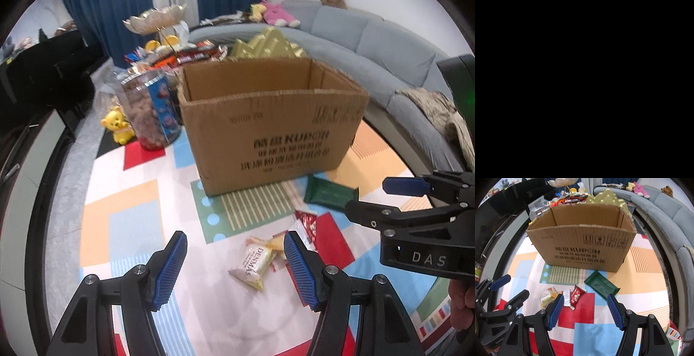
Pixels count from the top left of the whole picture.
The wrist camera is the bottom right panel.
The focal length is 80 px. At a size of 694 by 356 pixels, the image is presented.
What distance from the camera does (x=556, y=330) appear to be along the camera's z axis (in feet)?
0.602

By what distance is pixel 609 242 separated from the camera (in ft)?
0.477

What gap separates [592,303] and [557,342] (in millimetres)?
158

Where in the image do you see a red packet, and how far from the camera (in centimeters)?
(576, 294), 21.0 centimeters

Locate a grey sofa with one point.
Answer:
(667, 209)

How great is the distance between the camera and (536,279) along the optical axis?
0.848 ft

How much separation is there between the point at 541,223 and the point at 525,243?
271 millimetres

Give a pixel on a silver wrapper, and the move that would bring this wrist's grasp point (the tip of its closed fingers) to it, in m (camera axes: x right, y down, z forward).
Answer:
(567, 299), offset (-0.048, 0.031, 0.073)

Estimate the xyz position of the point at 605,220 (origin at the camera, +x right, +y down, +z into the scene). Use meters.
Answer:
(0.065, -0.169, 0.233)

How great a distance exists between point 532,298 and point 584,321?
180 mm

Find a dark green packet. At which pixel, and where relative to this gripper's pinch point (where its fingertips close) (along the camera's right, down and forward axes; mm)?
(601, 286), offset (43, 1, 95)

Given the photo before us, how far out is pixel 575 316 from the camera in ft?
0.665

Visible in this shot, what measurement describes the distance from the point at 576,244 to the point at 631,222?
126 millimetres

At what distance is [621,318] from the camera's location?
69 mm

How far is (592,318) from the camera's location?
197 millimetres

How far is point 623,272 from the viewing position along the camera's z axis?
0.818 ft

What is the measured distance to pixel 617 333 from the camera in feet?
0.561

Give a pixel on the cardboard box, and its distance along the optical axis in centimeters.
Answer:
(581,246), 16.9 centimeters

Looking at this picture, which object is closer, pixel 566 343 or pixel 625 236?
pixel 625 236

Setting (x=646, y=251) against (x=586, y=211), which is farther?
(x=646, y=251)

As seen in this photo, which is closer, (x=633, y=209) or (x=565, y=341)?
(x=565, y=341)

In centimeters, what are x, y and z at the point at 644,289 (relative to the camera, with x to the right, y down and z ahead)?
(18.6, 5.4, 21.9)
